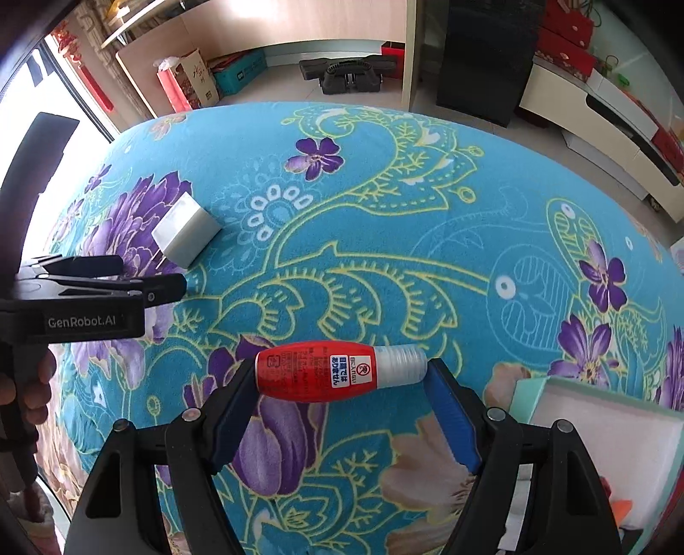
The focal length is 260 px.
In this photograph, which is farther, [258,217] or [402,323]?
[258,217]

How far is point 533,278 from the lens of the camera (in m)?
0.133

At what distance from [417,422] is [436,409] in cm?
3.1

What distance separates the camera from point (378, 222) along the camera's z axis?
0.154 m

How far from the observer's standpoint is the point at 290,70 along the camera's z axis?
101.6 cm

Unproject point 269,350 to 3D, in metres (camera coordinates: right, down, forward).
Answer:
(-0.032, 0.025, 0.111)

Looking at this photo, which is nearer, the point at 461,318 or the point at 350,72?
the point at 461,318

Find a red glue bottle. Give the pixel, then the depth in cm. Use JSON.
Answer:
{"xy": [338, 372], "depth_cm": 10.4}

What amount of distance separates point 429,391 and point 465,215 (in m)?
0.111

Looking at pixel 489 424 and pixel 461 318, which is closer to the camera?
pixel 489 424

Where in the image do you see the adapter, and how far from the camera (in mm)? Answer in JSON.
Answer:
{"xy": [185, 232], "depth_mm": 148}

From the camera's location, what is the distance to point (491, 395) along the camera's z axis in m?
0.120

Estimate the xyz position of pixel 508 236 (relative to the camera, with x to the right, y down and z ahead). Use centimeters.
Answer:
(10.9, -3.7, 14.2)

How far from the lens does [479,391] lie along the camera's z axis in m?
0.121

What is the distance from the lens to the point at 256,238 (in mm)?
162

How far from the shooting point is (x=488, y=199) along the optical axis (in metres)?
0.151

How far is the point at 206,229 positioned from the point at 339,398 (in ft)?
0.450

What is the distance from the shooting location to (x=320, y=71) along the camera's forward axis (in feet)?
2.450

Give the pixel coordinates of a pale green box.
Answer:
(599, 410)

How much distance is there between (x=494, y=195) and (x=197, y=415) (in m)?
0.206
